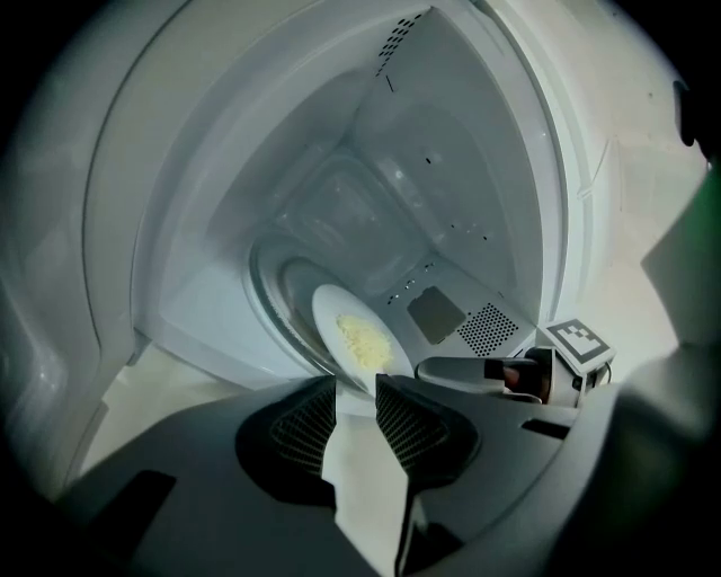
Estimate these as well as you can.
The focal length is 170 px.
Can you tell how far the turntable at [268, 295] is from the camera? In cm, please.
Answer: about 11.8 centimetres
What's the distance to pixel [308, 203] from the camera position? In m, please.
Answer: about 0.276 metres
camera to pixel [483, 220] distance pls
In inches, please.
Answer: about 6.2 inches
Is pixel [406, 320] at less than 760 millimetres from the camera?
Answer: yes
